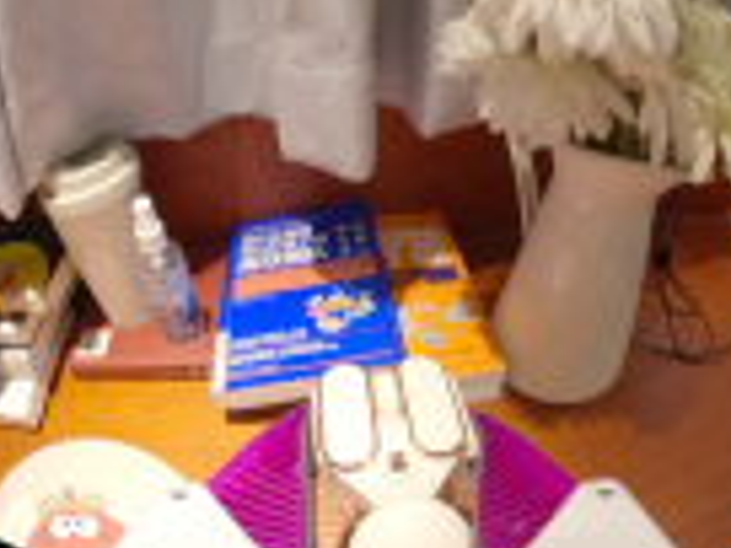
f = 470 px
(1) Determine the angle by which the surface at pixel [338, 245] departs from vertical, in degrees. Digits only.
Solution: 84
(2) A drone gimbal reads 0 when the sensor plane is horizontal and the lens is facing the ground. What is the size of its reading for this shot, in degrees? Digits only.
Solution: 49
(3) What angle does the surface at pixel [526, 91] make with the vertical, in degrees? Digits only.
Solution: 23
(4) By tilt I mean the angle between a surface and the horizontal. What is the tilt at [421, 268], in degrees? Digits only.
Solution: 2
